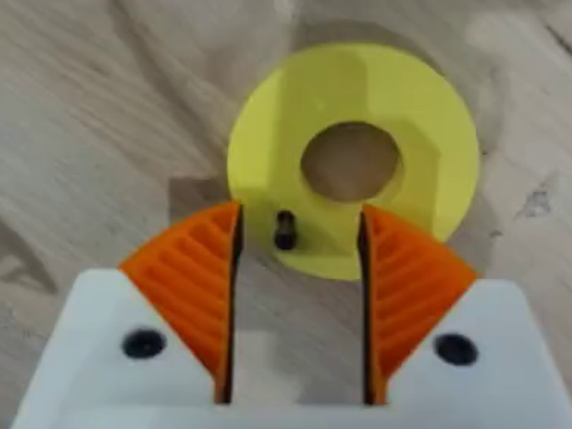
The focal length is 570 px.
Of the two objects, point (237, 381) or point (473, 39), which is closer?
point (473, 39)

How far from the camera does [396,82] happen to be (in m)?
0.196

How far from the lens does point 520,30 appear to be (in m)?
0.201

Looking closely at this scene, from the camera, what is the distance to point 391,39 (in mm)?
201

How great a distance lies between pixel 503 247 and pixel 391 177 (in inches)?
2.48

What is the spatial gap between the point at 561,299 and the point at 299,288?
0.376 ft

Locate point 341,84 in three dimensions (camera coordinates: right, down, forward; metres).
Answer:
(0.019, -0.045, 0.192)

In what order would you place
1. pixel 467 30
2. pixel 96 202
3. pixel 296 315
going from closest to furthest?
pixel 467 30 → pixel 96 202 → pixel 296 315

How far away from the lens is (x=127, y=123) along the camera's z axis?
21.5 centimetres

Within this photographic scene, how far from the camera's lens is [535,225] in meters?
0.234

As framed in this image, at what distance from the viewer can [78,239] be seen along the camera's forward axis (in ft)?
0.768

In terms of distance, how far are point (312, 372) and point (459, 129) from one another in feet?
0.427

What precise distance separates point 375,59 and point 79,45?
10.6cm

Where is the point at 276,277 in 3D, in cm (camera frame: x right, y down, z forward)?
(-0.4, 2.7, 24.4)

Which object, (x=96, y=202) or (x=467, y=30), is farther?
(x=96, y=202)

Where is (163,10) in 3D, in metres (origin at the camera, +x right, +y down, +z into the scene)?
(-0.043, -0.073, 0.198)

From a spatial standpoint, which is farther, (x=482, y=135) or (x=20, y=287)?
(x=20, y=287)

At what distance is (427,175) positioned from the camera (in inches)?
8.20

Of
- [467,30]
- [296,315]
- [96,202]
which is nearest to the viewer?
[467,30]

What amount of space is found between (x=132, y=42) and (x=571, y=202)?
18.3 cm

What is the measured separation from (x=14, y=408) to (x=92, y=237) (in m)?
0.103

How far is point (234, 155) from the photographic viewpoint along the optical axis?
20.0cm

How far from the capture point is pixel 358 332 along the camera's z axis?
0.841 ft
